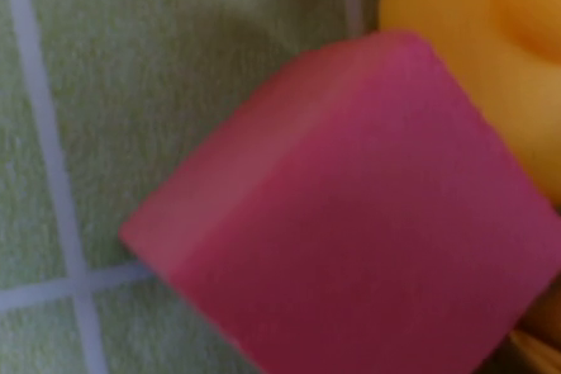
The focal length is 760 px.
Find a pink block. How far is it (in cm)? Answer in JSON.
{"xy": [356, 230], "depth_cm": 8.3}
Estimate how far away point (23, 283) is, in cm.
10.9
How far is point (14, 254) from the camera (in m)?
0.11
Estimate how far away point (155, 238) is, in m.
0.09
